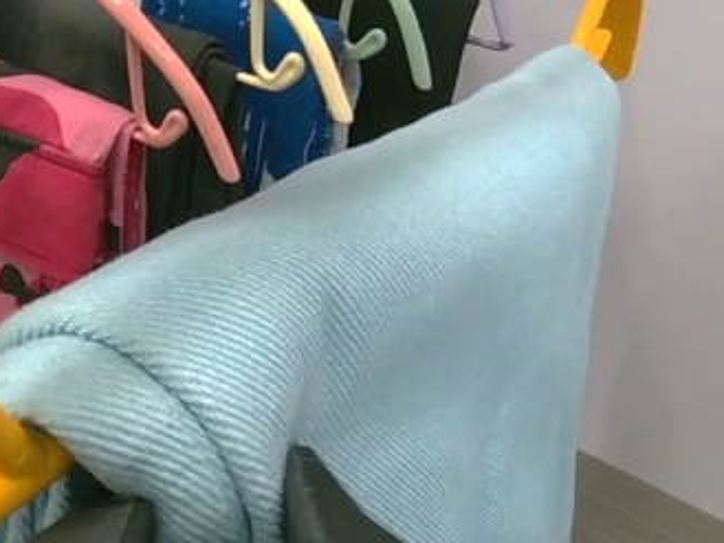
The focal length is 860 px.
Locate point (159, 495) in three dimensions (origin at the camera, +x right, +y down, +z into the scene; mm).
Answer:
(-27, 30, 113)

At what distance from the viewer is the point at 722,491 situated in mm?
684

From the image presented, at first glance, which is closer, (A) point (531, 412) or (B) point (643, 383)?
(A) point (531, 412)

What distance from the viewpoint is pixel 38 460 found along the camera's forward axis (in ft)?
0.34

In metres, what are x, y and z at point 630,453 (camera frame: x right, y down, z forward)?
(0.216, 0.150, 0.723)

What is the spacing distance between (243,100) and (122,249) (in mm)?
101

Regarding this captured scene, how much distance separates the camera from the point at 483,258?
187 mm

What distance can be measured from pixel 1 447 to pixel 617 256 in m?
0.61

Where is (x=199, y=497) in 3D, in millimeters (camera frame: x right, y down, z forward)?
(-22, 31, 114)

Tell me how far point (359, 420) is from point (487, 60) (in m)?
0.54

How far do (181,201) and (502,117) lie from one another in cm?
27.3

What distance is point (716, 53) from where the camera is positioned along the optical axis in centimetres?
57.2

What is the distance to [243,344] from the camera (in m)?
0.13

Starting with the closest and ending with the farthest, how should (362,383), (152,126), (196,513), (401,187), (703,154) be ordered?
(196,513), (362,383), (401,187), (152,126), (703,154)

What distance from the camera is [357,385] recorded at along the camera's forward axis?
15.7 cm

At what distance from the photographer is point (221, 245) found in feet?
0.49

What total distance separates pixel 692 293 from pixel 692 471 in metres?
0.15

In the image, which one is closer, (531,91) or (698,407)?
(531,91)

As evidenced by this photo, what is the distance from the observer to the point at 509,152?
0.21m

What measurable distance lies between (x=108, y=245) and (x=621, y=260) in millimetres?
393

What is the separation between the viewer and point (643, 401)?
696 mm

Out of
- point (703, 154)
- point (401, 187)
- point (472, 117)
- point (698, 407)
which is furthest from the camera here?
point (698, 407)

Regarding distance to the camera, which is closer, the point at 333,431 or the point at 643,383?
the point at 333,431
